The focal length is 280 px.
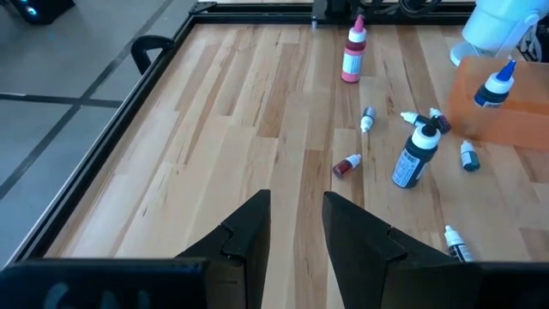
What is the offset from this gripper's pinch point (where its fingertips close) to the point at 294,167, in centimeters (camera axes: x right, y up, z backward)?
(1.7, 0.4, -30.1)

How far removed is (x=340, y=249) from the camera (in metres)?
0.088

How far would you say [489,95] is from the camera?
0.366 metres

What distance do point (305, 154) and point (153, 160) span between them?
9.49 inches

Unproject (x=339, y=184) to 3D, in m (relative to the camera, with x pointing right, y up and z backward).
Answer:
(0.087, -0.038, -0.387)

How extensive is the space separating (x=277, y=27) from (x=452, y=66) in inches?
15.35

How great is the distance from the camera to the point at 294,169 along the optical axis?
0.409m

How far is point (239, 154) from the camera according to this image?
43.4 cm

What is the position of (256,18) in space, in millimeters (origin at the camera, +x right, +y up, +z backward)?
(-48, 343, -684)

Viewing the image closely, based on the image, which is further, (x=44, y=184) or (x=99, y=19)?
(x=99, y=19)

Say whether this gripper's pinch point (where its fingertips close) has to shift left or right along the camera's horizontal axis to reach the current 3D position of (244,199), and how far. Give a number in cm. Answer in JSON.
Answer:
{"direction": "left", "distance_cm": 5.4}

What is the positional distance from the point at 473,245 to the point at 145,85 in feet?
1.923

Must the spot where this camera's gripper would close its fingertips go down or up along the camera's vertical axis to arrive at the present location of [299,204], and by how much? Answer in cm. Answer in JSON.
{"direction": "down", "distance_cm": 4.4}

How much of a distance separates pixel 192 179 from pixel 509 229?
41.5 centimetres

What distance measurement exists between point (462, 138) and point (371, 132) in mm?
135

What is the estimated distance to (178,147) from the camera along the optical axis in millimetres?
453

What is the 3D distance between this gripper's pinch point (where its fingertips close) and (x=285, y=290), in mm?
237

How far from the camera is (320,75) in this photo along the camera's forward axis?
541 millimetres

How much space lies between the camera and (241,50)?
0.619 meters

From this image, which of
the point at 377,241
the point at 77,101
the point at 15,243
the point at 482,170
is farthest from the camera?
the point at 77,101

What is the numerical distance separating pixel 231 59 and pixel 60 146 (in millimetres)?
1535

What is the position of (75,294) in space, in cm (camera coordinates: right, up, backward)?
(-2.6, -1.8, -3.6)

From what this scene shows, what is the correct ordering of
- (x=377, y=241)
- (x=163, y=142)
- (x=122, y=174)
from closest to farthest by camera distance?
(x=377, y=241), (x=122, y=174), (x=163, y=142)

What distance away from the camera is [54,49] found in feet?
7.635

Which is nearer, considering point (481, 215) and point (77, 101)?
point (481, 215)

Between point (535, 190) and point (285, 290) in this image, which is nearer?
point (285, 290)

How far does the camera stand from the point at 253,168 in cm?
41.5
